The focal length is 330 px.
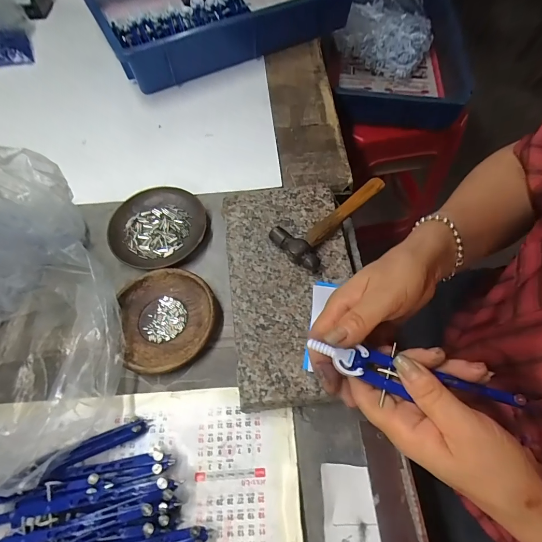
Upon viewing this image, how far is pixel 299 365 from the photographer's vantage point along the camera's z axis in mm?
313

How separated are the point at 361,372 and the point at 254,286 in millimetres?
151

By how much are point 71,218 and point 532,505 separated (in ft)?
1.486

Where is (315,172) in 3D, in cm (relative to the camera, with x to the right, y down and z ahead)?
(6.2, -13.8, 46.1)

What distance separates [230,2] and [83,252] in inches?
22.50

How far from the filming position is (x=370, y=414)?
0.237 meters

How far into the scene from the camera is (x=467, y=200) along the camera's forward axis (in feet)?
1.000

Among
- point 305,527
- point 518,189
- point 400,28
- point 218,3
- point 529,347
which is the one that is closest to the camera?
point 529,347

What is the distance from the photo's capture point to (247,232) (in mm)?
384

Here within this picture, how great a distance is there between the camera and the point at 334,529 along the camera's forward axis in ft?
0.897

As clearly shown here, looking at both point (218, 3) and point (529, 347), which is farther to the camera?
point (218, 3)

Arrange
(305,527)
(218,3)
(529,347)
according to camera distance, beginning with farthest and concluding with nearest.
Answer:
(218,3)
(305,527)
(529,347)

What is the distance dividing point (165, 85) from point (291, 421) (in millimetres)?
550

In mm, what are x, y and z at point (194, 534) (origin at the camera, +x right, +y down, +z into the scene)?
(-61, 208, 261)

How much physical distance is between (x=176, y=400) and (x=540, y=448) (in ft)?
0.981

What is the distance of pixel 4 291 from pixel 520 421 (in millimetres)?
516

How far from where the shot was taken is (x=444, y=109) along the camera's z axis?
634 millimetres

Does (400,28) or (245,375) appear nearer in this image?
(245,375)

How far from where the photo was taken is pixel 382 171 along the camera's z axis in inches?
30.21

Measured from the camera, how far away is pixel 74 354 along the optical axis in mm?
327

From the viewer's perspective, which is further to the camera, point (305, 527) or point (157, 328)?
point (157, 328)

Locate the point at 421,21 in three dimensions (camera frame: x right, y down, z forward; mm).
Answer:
(357, -594, 787)

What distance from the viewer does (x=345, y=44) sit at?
0.794 m
